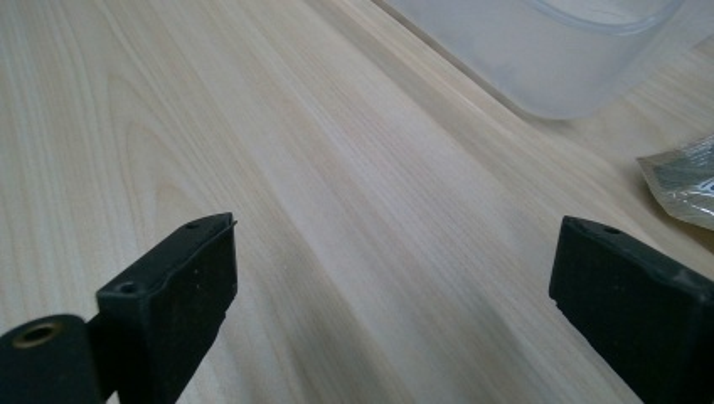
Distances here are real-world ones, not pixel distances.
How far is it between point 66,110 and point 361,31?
0.15 metres

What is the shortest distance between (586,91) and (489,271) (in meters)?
0.08

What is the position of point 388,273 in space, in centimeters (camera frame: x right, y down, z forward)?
(1.1, 2.5, 12.8)

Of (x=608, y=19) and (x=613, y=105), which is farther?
(x=608, y=19)

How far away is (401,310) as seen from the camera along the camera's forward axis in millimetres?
121

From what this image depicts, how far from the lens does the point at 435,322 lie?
119mm

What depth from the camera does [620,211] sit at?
5.36 inches

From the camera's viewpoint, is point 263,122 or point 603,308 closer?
point 603,308

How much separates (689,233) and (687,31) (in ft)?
0.37

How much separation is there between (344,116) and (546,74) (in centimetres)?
8.2

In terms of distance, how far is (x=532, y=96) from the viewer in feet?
0.48

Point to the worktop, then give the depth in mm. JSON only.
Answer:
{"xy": [278, 152], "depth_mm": 158}

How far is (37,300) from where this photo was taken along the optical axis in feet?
0.42

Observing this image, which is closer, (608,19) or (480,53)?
(480,53)

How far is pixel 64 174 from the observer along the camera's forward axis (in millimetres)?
157

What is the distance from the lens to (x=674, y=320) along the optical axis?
0.198 feet

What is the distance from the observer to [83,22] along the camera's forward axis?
0.22 m

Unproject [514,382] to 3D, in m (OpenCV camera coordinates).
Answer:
(0.047, 0.054, 0.109)
